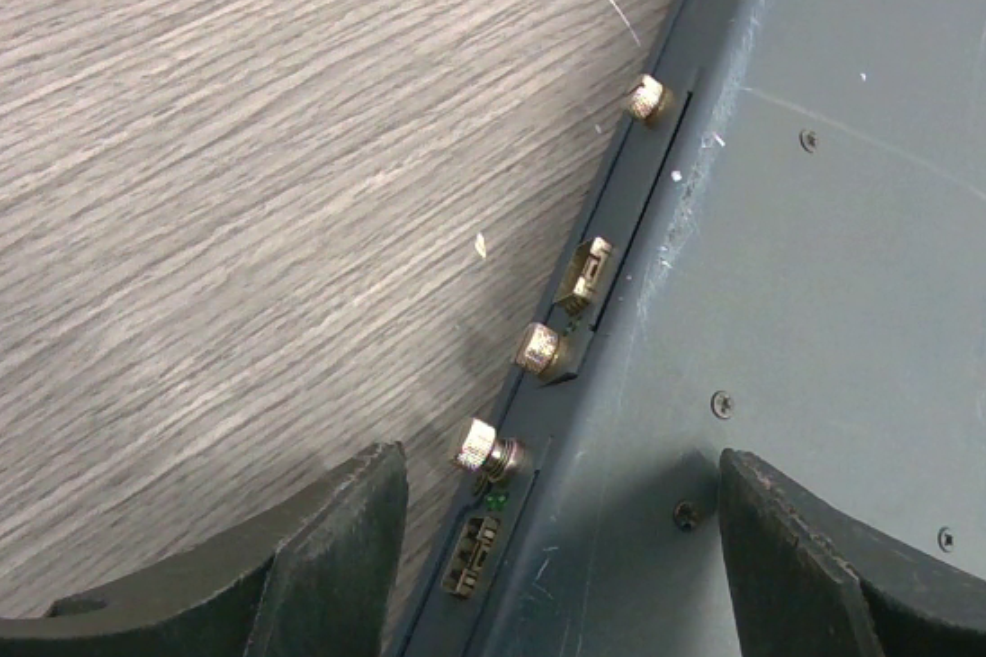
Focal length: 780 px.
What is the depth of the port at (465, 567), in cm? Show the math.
Actual span ≈ 1.5 cm
Edges: (454, 595), (487, 517)
Span in the image = sqrt((487 - 454)^2 + (595 - 517)^2) = 85 px
Depth = focal length * actual span / span in the image = 780 * 1.5 / 85 = 13.8 cm
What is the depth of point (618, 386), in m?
0.148
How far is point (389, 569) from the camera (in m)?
0.133
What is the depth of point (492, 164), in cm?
18.9
